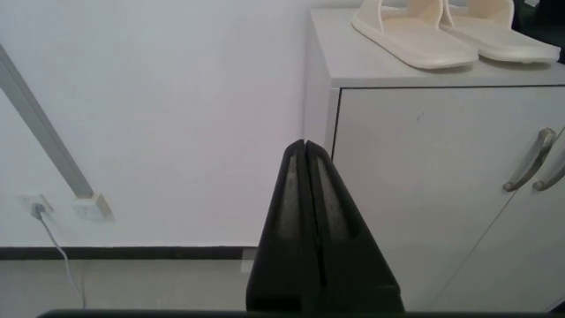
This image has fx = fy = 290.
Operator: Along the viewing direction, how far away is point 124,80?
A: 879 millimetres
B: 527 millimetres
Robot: B
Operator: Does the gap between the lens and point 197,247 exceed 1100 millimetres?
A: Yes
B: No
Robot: B
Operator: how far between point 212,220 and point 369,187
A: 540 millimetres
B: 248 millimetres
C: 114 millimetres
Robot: A
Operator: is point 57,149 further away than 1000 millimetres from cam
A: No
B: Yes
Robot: A
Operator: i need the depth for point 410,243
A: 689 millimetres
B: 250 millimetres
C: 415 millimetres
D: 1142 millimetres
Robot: C
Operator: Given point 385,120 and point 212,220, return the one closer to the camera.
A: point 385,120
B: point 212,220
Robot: A
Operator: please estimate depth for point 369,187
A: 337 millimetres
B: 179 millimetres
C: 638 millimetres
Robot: A
